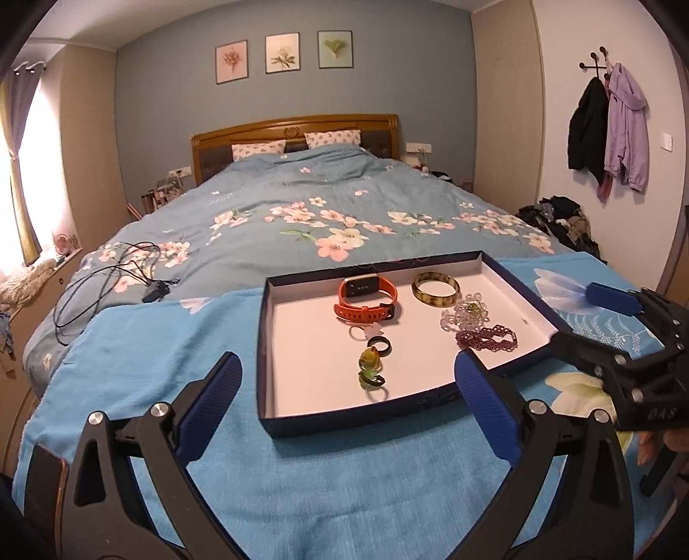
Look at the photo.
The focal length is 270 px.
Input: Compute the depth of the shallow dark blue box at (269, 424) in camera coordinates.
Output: The range from the camera to the shallow dark blue box at (269, 424) is 15.1cm.
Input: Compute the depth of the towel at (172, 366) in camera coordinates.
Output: The range from the camera to the towel at (172, 366) is 20.7cm.
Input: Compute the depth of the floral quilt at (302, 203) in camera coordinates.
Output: The range from the camera to the floral quilt at (302, 203) is 85.0cm.
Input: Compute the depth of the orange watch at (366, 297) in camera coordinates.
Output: The range from the camera to the orange watch at (366, 297) is 31.2cm.
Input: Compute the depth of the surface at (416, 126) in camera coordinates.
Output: The range from the camera to the surface at (416, 126) is 207.5cm.
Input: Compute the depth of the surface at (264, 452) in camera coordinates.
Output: The range from the camera to the surface at (264, 452) is 15.3cm.
